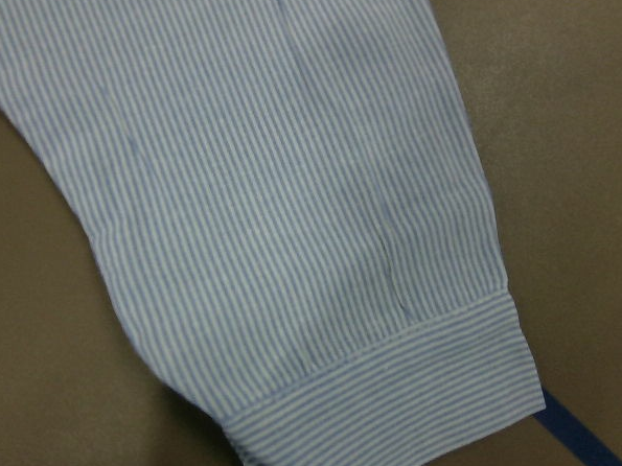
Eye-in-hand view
Pixel column 427, row 184 is how far from pixel column 471, row 150? (Unit: millimetres) Number only.
Answer: 22
what depth is pixel column 468, row 48 at
(Unit: millimetres) Number only.
Answer: 178
Tell me how far into the scene pixel column 208, row 266 sits, measured from the camera. (Unit: millimetres) Number only.
Answer: 156
What depth does the camera see pixel column 340, row 236 at? (Unit: millimetres) Number only.
Answer: 161
What's the camera's distance to pixel column 565, row 63? (Unit: millimetres) Number only.
Answer: 181
